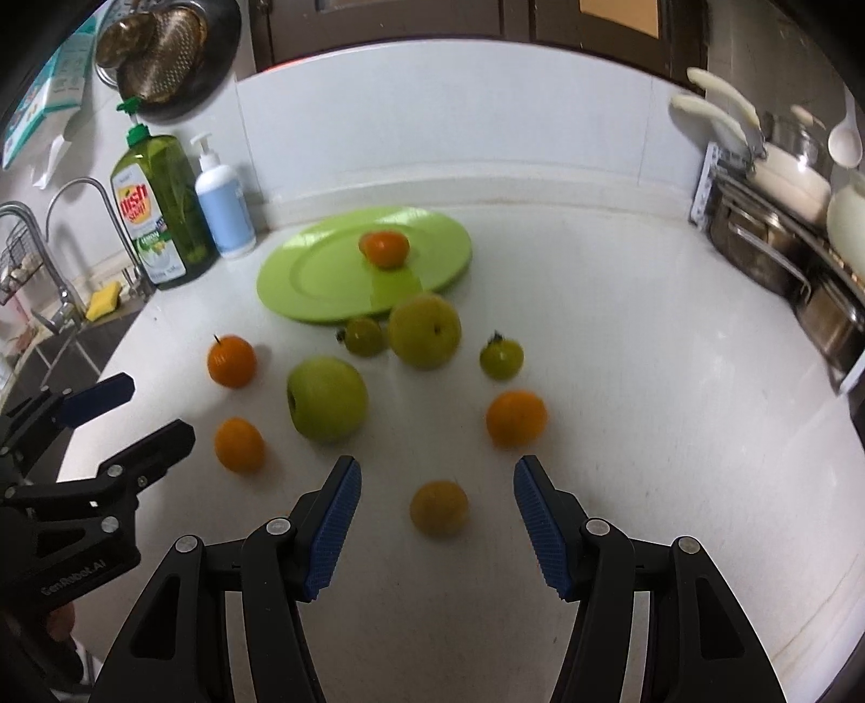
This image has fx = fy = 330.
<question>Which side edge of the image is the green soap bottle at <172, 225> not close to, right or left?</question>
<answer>right</answer>
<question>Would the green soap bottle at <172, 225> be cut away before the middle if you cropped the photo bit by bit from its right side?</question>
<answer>no</answer>
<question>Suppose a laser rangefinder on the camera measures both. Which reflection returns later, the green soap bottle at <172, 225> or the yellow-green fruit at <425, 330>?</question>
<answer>the green soap bottle</answer>
